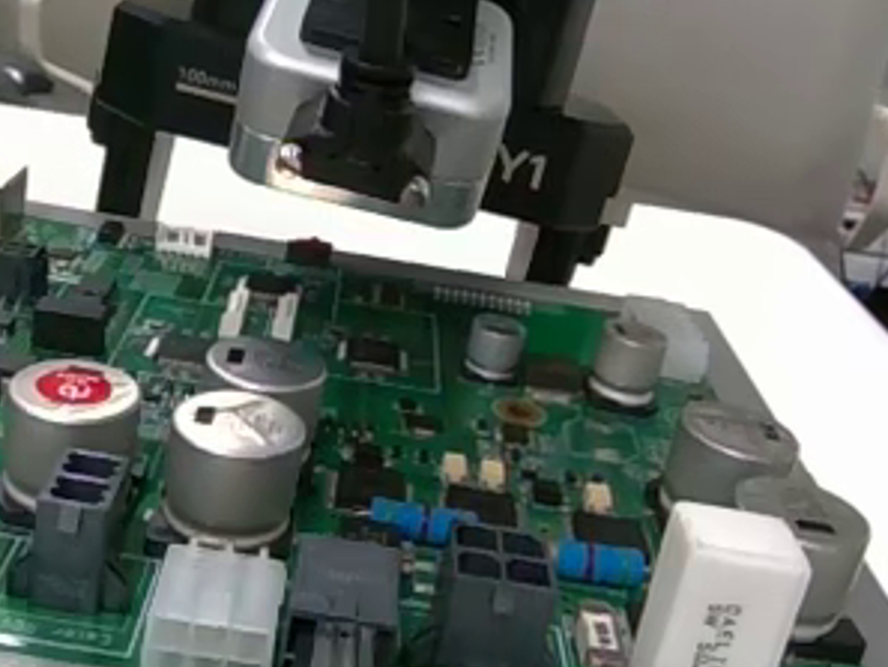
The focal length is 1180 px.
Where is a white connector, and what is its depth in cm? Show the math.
Location: (198, 617)
Edge pixels: (150, 610), (277, 629)
Size in the image = √((277 - 150)² + (629 - 610)²) = 128 px
Physical size ≈ 1.4 cm
Distance = focal length × physical size / size in the image = 1180 × 1.4 / 128 = 12.9 cm
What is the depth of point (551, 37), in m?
0.243
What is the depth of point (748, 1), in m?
1.693
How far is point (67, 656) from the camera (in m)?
0.129
